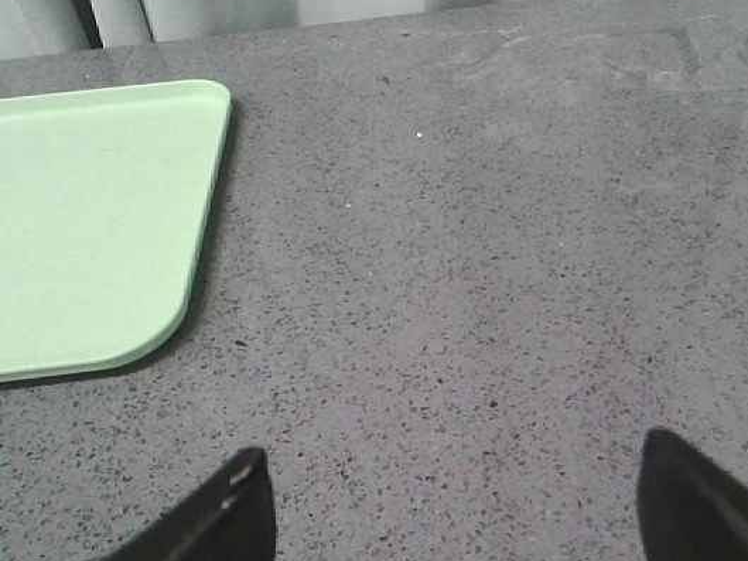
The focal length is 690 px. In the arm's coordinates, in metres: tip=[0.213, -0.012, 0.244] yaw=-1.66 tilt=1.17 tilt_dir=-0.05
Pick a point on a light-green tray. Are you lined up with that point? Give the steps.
Light-green tray: pixel (84, 219)
Spot straight below the gripper: below the image
Error right in the image ≈ -0.227 m
Error up in the image ≈ 0.263 m
Image right, in the arm's axes = (cos(yaw), sin(yaw)) = (cos(-1.66), sin(-1.66)) = (-0.089, -0.996)
Image up, in the arm's axes = (-sin(yaw), cos(yaw)) = (0.996, -0.089)
Move = error right · image right + error up · image up = -0.227 · (-0.089, -0.996) + 0.263 · (0.996, -0.089) = (0.282, 0.203) m
Goal = tip + move = (0.213, -0.012) + (0.282, 0.203) = (0.495, 0.191) m
Length of the move = √(0.282² + 0.203²) = 0.347 m
Lined up (within 0.02 m)? 0.347 ≥ 0.02, so no
